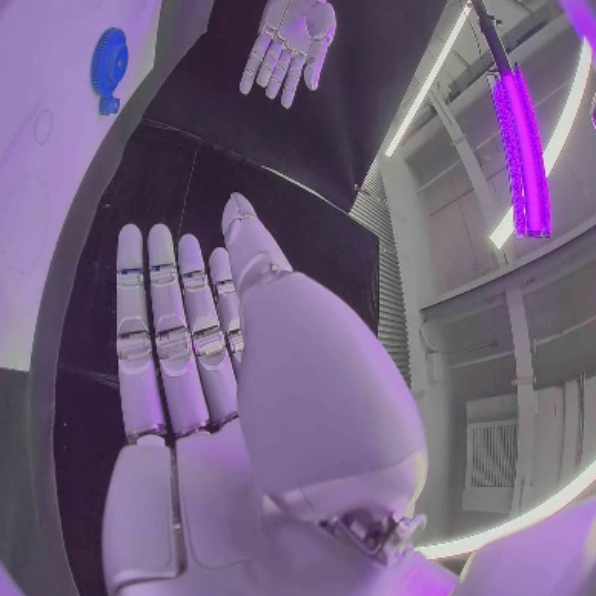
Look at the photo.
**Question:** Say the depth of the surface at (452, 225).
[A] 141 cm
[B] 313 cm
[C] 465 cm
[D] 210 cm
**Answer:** [D]

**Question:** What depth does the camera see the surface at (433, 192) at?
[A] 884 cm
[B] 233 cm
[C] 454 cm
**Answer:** [B]

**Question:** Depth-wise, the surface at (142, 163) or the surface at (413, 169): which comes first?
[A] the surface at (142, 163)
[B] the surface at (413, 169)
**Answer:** [A]

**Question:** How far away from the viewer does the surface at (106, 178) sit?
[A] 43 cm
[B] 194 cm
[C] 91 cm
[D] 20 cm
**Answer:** [D]

